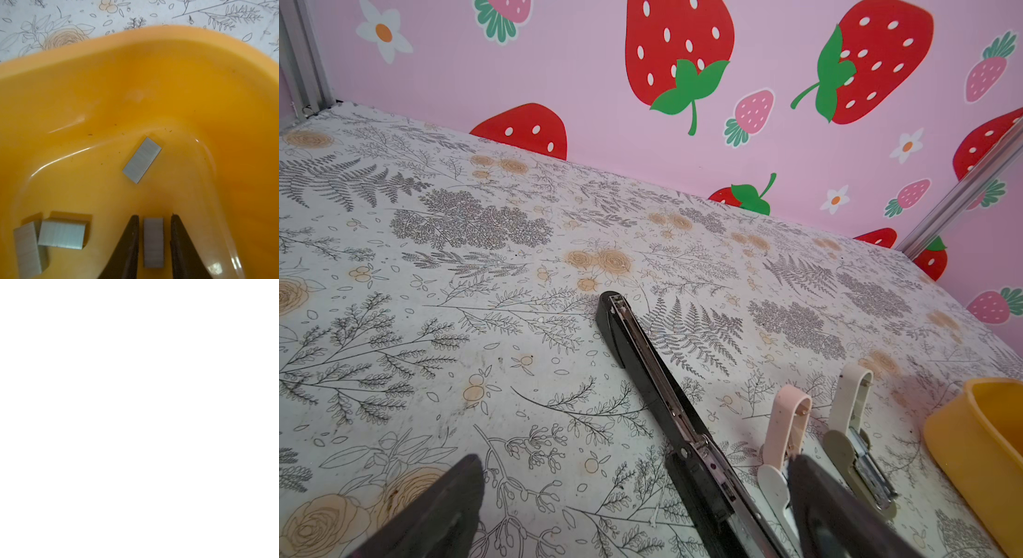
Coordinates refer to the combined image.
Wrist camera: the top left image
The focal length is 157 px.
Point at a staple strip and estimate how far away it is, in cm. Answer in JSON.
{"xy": [153, 242], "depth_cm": 9.2}
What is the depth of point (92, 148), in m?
0.105
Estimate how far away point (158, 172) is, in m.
0.103
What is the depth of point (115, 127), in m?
0.101
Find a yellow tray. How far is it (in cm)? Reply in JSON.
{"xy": [249, 72], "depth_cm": 5.4}
